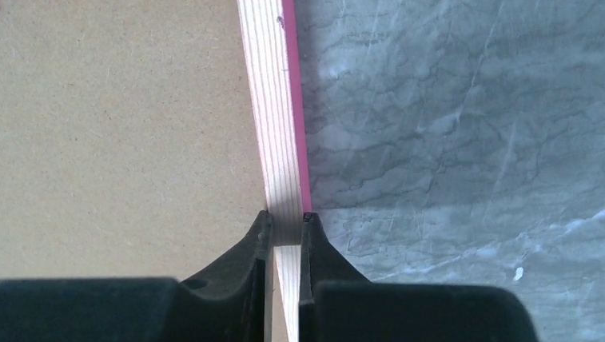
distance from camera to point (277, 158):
0.13 metres
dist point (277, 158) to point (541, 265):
0.13 metres
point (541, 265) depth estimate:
0.15 metres
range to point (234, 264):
0.09 metres
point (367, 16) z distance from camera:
0.12 metres
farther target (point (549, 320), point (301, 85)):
point (549, 320)
